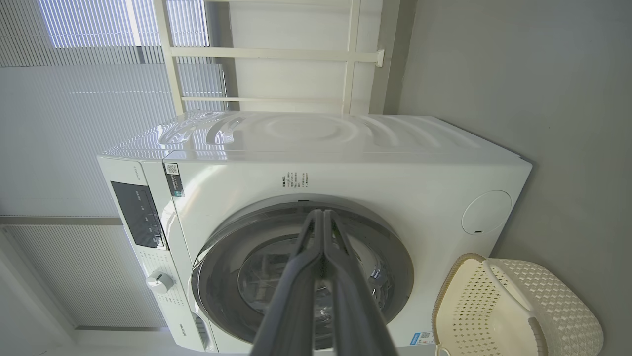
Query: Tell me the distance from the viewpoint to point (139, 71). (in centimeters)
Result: Somewhere near 102.9 cm.
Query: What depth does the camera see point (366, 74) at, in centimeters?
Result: It's roughly 112.1 cm from the lens.
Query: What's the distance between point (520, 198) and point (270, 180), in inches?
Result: Best guess: 20.2 in.
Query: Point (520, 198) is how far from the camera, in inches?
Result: Approximately 19.4 in.
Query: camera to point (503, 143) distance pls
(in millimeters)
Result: The camera is 535 mm from point (503, 143).
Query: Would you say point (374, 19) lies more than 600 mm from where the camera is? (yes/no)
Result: yes
